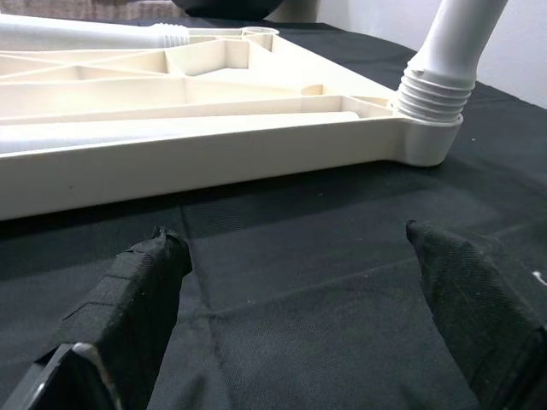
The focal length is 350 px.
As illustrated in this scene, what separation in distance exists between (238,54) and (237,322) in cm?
37.2

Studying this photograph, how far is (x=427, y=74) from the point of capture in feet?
0.769

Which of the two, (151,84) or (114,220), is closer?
(114,220)

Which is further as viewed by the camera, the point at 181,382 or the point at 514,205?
the point at 514,205

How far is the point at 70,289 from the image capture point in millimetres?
149

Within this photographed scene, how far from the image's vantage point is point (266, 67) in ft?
1.332

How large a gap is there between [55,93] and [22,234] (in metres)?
0.129

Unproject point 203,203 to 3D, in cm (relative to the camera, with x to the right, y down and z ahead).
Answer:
(-4.2, 0.0, 20.3)

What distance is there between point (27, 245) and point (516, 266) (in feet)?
0.636

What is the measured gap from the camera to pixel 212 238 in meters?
0.179

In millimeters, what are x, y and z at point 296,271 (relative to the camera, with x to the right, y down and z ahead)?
(9, 32, 165)

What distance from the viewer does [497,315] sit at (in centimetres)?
6.9

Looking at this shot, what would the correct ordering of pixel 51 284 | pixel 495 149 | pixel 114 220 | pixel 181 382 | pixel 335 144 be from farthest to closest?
pixel 495 149
pixel 335 144
pixel 114 220
pixel 51 284
pixel 181 382

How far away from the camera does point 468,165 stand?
27.0 centimetres

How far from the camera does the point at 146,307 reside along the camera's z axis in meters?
0.075

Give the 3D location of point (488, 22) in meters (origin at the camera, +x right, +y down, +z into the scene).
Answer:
(0.130, -0.111, 0.214)

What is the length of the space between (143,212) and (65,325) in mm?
139

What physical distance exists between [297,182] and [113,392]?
6.96 inches

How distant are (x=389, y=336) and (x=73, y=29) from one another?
40.0 centimetres

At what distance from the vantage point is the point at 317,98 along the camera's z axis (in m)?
0.266

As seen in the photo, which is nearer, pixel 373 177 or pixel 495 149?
pixel 373 177

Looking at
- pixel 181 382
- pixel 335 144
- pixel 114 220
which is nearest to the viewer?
pixel 181 382

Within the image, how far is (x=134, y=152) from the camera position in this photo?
18.1 cm
